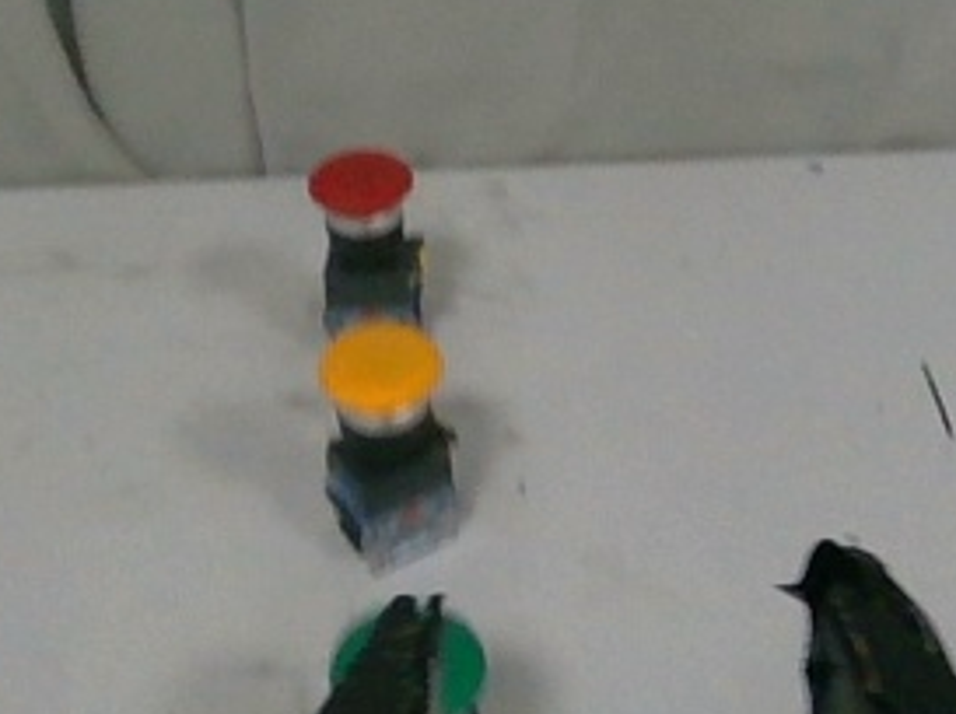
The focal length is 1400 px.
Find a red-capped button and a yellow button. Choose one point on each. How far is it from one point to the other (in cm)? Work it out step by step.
Red-capped button: pixel (362, 183), depth ≈ 50.0 cm
Yellow button: pixel (386, 365), depth ≈ 42.2 cm
Difference across the image ≈ 6.3 cm
Depth difference = 50.0 - 42.2 = 7.8 cm
Total distance = √(difference across the image² + depth difference²) = √(6.3² + 7.8²) = 10.0 cm
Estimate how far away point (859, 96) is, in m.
0.603
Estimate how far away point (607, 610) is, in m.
0.440
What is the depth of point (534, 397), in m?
0.519
